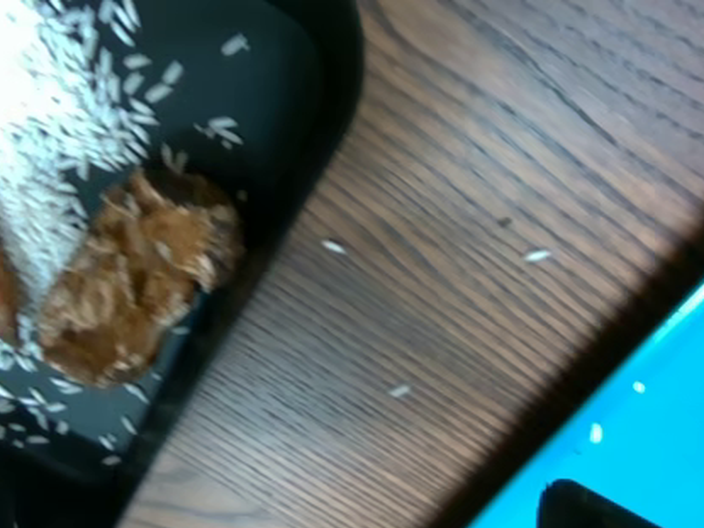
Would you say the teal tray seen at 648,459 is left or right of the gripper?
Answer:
Right.
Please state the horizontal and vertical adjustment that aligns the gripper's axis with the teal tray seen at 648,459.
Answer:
11.5 centimetres to the right; 4.3 centimetres down.
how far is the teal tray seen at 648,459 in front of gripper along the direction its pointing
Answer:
Around 6.0 centimetres.
